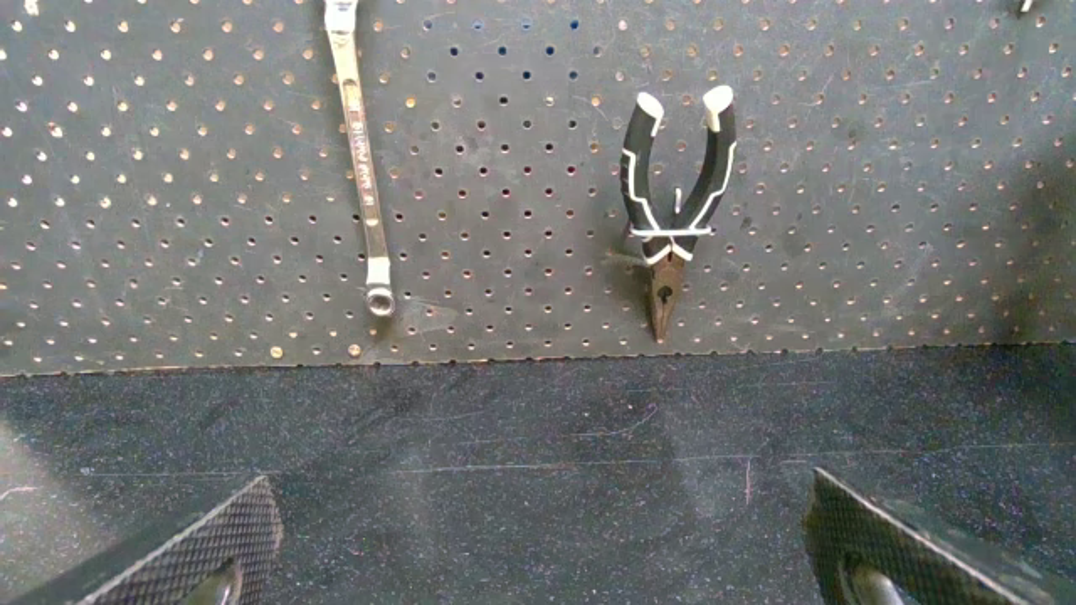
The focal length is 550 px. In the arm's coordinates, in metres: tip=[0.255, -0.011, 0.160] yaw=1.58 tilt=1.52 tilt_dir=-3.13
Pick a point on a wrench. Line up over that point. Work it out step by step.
Wrench: at (358, 136)
Spot straight below the gripper: below the picture
Offset right in the picture ≈ -0.105 m
Offset up in the picture ≈ 0.226 m
Picture right, in the arm's axes = (cos(yaw), sin(yaw)) = (cos(1.58), sin(1.58)) = (-0.009, 1.000)
Picture up, in the arm's axes = (-sin(yaw), cos(yaw)) = (-1.000, -0.009)
Move = offset right × picture right + offset up × picture up = -0.105 × (-0.009, 1.000) + 0.226 × (-1.000, -0.009) = (-0.225, -0.107) m
Goal = tip + move = (0.255, -0.011) + (-0.225, -0.107) = (0.030, -0.118) m
Distance to move = √((-0.225)² + (-0.107)²) = 0.249 m
Lined up before the move (within 0.02 m)? 0.249 ≥ 0.02, so no
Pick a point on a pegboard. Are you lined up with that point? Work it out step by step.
Pegboard: at (875, 200)
Spot straight below the gripper: below the picture
Offset right in the picture ≈ 0.202 m
Offset up in the picture ≈ 0.272 m
Picture right, in the arm's axes = (cos(yaw), sin(yaw)) = (cos(1.58), sin(1.58)) = (-0.009, 1.000)
Picture up, in the arm's axes = (-sin(yaw), cos(yaw)) = (-1.000, -0.009)
Move = offset right × picture right + offset up × picture up = 0.202 × (-0.009, 1.000) + 0.272 × (-1.000, -0.009) = (-0.274, 0.200) m
Goal = tip + move = (0.255, -0.011) + (-0.274, 0.200) = (-0.019, 0.189) m
Distance to move = √((-0.274)² + 0.200²) = 0.339 m
Lined up (within 0.02 m)? 0.339 ≥ 0.02, so no
